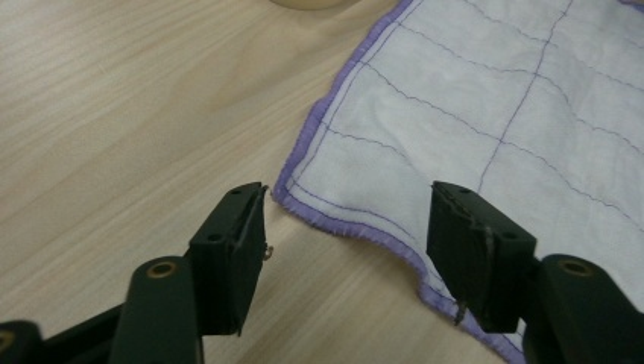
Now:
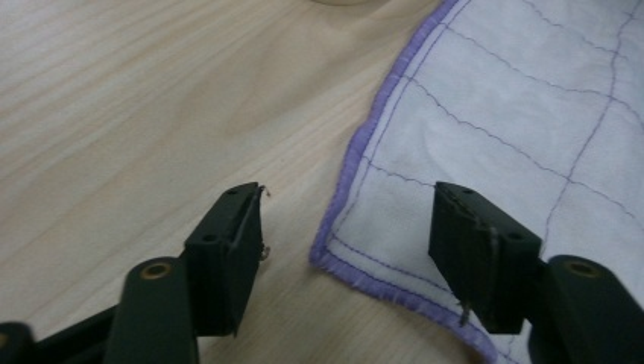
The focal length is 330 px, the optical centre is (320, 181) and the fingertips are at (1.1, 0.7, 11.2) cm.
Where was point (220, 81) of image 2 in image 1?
[208, 69]
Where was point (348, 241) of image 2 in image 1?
[308, 188]
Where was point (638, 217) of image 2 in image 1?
[559, 169]
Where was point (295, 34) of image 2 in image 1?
[270, 32]
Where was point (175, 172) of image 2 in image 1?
[168, 137]
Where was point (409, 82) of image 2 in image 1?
[363, 66]
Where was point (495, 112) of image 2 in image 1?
[438, 89]
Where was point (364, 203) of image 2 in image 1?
[322, 157]
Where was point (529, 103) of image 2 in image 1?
[467, 81]
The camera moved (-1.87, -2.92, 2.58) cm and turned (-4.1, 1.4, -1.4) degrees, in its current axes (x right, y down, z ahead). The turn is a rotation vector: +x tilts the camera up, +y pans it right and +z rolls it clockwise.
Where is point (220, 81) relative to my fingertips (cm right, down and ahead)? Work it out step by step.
Match in image 1: (208, 69)
Lens distortion: small
With the camera's turn undone = (208, 69) rotated by (4.1, -1.4, 1.4) degrees = (199, 38)
Parallax in y = 38 − 81 = -43 px
Pixels from centre = 38 − 181 = -143 px
Depth = (focal length × move down − pixels from centre × move ahead) ÷ parallax = (330 × (-2.92) − (-143) × 2.58) ÷ (-43) = (-963.6 − (-368.94)) ÷ (-43) = -594.66 ÷ (-43) = 13.8 cm
Right of the camera = (x − centre x) × depth ÷ focal length = (220 − 320) × 13.8 ÷ 330 = -4.2 cm
Down from the camera = (y − centre y) × depth ÷ focal length = (81 − 181) × 13.8 ÷ 330 = -4.2 cm
From the fingertips = (right, down, depth) − fingertips = (-4.2, -4.2, 13.8) − (1.1, 0.7, 11.2) = (-5.3, -4.9, 2.6) cm
Is that point where the fingertips would close? no
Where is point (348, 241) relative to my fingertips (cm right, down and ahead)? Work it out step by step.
Match in image 1: (308, 188)
Lens distortion: small
With the camera's turn undone = (308, 188) rotated by (4.1, -1.4, 1.4) degrees = (300, 164)
Parallax in y = 164 − 241 = -77 px
Pixels from centre = 164 − 181 = -17 px
Depth = (focal length × move down − pixels from centre × move ahead) ÷ parallax = (330 × (-2.92) − (-17) × 2.58) ÷ (-77) = (-963.6 − (-43.86)) ÷ (-77) = -919.74 ÷ (-77) = 11.9 cm
Right of the camera = (x − centre x) × depth ÷ focal length = (348 − 320) × 11.9 ÷ 330 = 1.0 cm
Down from the camera = (y − centre y) × depth ÷ focal length = (241 − 181) × 11.9 ÷ 330 = 2.2 cm
From the fingertips = (right, down, depth) − fingertips = (1.0, 2.2, 11.9) − (1.1, 0.7, 11.2) = (-0.1, 1.5, 0.7) cm
Is that point where the fingertips would close? maybe
